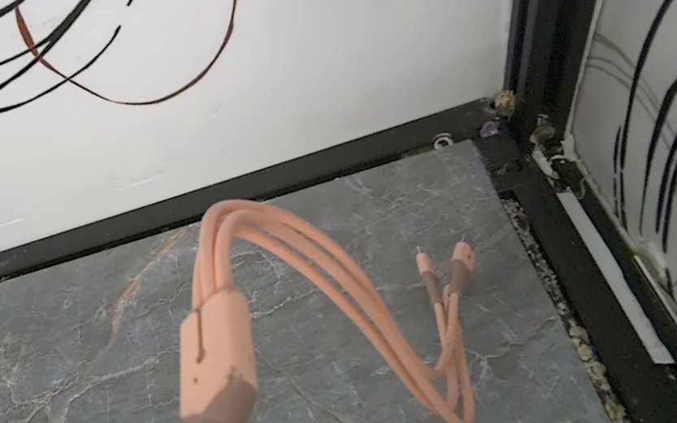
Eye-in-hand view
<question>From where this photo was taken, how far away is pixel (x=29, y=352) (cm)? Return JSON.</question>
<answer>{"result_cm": 31}</answer>
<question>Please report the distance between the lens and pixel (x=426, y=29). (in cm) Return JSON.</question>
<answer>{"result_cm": 33}</answer>
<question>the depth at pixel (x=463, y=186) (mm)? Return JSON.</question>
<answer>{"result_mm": 331}</answer>
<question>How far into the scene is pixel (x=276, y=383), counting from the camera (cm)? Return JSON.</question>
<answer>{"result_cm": 28}</answer>
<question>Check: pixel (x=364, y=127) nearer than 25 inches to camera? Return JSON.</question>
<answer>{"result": true}</answer>
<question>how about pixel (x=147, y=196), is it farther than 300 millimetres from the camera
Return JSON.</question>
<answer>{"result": true}</answer>
